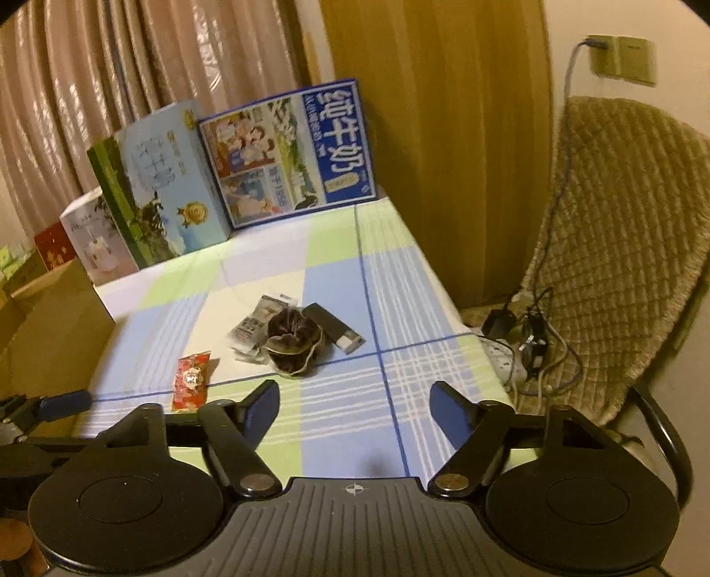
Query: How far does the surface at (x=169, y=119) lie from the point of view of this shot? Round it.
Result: ~0.42 m
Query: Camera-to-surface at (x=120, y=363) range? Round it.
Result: ~0.36 m
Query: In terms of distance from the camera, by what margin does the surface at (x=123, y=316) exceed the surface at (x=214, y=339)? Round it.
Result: ~0.09 m
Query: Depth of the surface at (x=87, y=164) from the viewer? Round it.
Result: ~1.12 m
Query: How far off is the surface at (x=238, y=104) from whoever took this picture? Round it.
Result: ~1.16 m
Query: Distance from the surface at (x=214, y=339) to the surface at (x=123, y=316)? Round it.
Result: ~0.23 m
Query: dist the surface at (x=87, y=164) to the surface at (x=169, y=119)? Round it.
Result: ~1.29 m
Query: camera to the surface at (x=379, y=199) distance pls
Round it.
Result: ~0.58 m
